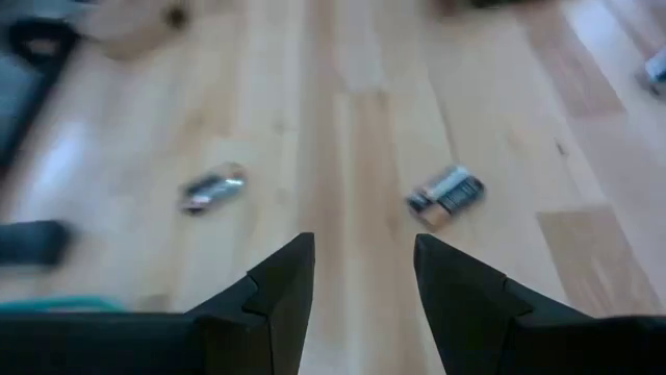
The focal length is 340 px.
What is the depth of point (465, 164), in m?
0.256
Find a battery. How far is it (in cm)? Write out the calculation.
Position in the image: (444, 196)
Edge pixels: (415, 216), (471, 176)
Size in the image = sqrt((471 - 415)^2 + (216 - 176)^2) = 69 px
Real size ≈ 4.9 cm
Distance = focal length * real size / size in the image = 340 * 4.9 / 69 = 24.1 cm
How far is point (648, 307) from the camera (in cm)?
18.8
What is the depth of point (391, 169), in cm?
26.7
